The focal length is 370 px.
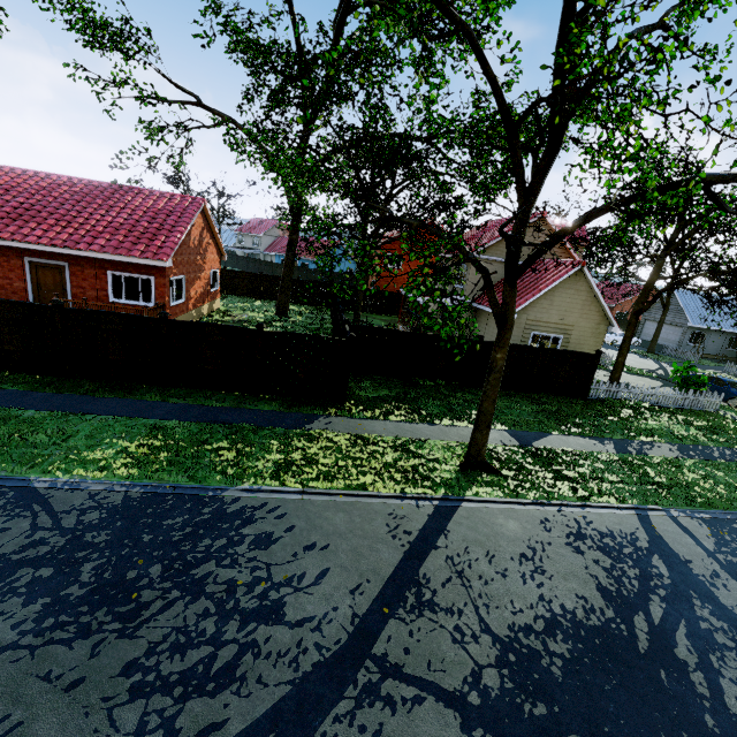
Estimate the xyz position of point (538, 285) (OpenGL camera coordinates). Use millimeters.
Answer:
(9600, 4719, -20828)

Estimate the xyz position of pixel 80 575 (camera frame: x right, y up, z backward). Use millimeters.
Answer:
(-4568, -3274, -5836)

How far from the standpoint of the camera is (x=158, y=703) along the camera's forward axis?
4.41 metres

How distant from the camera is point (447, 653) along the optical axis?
5.48 m

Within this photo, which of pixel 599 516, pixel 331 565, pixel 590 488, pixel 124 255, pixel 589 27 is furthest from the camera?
pixel 124 255

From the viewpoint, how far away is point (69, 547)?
20.6 feet

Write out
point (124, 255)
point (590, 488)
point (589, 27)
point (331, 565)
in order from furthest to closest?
point (124, 255) → point (590, 488) → point (331, 565) → point (589, 27)

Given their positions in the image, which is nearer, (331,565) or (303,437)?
(331,565)

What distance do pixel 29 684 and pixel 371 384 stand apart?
40.0ft

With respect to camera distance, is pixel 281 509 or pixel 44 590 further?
pixel 281 509

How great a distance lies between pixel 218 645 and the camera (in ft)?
16.8

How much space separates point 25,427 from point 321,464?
24.6ft

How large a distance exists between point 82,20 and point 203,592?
2593 centimetres

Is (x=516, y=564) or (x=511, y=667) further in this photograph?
(x=516, y=564)

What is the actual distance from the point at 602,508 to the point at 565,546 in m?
2.54

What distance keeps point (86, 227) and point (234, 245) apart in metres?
67.0

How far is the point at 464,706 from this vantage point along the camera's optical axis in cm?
485

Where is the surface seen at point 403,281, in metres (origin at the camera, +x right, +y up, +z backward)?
(3.85, 9.53, -40.38)

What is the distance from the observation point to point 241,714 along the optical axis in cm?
443

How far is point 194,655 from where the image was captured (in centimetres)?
496

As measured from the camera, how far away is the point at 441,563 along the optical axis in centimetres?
714

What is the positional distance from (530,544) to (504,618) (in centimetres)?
227

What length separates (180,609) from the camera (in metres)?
5.53
